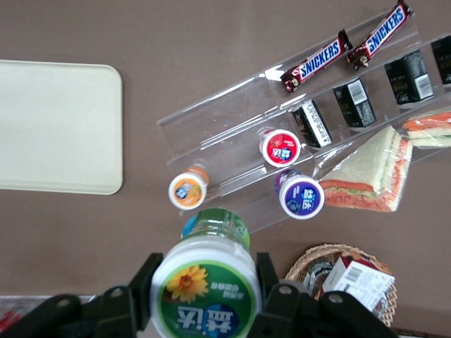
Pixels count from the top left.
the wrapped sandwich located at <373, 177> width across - 135 millimetres.
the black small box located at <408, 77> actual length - 71 millimetres.
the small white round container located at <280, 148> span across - 62 millimetres.
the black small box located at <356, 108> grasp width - 43 millimetres.
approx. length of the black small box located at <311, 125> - 73 millimetres.
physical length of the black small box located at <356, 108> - 71 millimetres.
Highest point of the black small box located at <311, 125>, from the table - 139 millimetres.
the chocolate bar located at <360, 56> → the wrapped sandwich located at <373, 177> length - 285 millimetres.
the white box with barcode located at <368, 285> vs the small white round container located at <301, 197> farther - The white box with barcode.
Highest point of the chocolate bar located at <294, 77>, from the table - 47 millimetres.
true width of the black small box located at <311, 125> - 41 millimetres.
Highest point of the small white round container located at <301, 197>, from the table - 231 millimetres.
